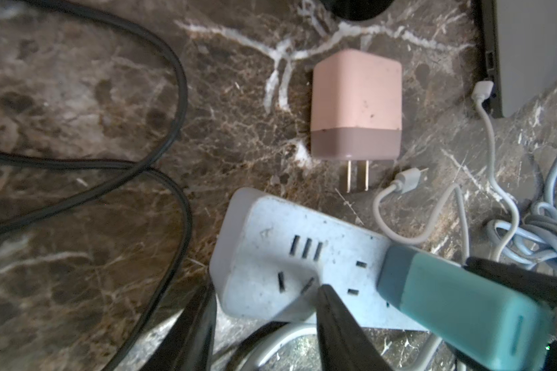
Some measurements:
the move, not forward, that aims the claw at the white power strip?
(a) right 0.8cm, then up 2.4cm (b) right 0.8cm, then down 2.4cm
a
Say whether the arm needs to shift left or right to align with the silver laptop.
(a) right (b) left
a
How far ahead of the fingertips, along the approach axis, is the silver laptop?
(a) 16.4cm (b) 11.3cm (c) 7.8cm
a
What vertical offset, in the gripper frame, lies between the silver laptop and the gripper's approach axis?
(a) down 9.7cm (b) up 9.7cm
b
